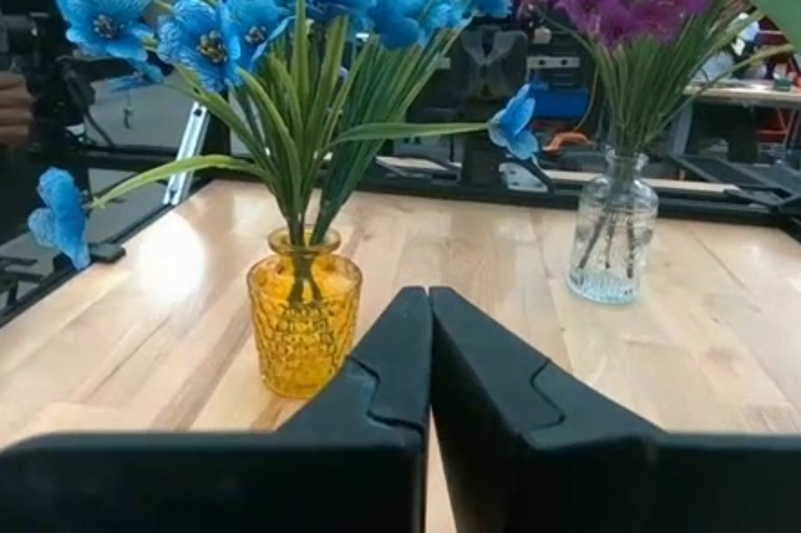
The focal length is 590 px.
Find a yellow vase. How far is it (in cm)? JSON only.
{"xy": [304, 282], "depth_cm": 35.1}
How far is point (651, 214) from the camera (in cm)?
48.8
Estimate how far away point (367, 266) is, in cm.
56.0
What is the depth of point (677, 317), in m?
0.49
